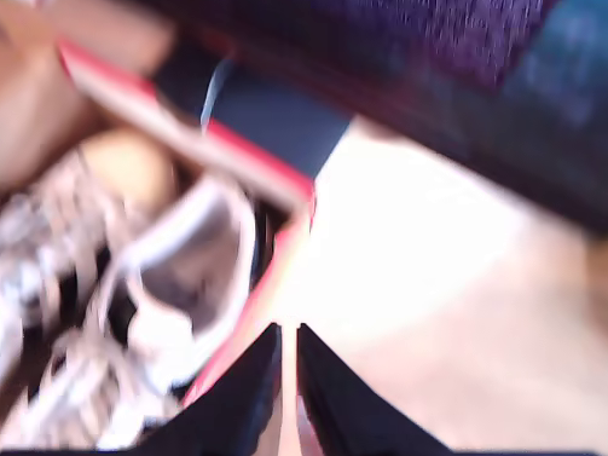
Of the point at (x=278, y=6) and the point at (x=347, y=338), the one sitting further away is the point at (x=347, y=338).
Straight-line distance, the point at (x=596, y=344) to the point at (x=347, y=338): 19.1cm.
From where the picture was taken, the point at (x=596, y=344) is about 43.6cm away.
